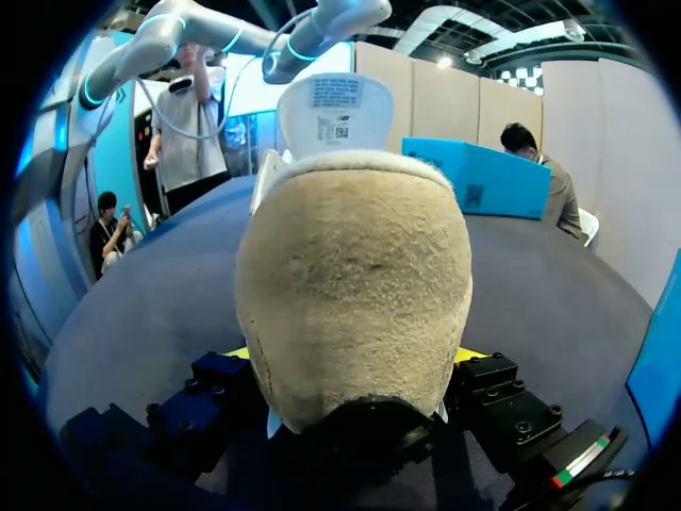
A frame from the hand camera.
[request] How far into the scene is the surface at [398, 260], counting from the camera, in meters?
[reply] 0.054 meters
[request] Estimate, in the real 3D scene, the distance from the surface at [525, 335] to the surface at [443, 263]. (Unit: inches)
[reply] 6.2 inches
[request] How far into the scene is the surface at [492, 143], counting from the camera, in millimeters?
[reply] 1931 millimeters
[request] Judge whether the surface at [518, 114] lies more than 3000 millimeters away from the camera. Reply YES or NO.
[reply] NO
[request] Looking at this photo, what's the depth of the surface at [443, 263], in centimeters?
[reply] 5.7 centimeters
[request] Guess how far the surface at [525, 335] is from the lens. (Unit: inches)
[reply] 5.5 inches
